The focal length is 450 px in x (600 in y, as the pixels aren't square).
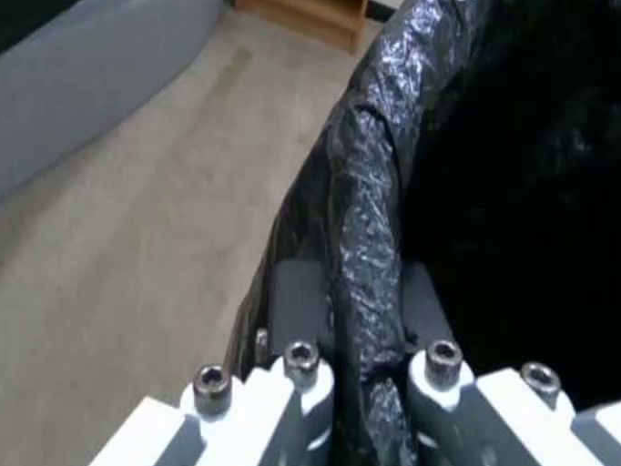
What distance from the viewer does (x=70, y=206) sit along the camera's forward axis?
2.415 feet

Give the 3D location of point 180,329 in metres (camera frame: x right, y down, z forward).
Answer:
(-0.188, 0.105, 0.641)

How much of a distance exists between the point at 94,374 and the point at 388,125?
0.562m

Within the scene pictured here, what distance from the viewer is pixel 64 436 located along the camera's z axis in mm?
510

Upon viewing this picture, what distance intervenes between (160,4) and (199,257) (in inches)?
17.99

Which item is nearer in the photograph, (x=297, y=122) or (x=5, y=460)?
(x=5, y=460)

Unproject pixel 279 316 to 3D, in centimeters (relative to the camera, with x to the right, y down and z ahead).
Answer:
(-0.7, 1.4, 10.2)

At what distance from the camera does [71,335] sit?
59.2cm

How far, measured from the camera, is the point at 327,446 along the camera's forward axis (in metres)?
0.092

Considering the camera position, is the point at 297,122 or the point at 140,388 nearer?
the point at 140,388

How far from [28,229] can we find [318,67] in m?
0.847

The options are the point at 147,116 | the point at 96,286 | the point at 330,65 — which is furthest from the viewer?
the point at 330,65

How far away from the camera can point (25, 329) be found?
1.906 feet

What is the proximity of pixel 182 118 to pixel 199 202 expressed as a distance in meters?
0.224

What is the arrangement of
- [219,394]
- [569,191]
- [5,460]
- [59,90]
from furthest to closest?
[59,90], [5,460], [569,191], [219,394]

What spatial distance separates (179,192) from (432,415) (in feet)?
2.584

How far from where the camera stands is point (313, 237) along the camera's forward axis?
0.398 feet

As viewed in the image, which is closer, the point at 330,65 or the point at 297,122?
the point at 297,122

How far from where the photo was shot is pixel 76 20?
2.428 feet

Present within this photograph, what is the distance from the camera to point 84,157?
81.8 centimetres

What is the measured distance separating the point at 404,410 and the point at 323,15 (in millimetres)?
1405

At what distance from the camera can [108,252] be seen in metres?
0.694

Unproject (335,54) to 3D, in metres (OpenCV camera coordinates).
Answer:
(0.078, -0.415, 1.393)
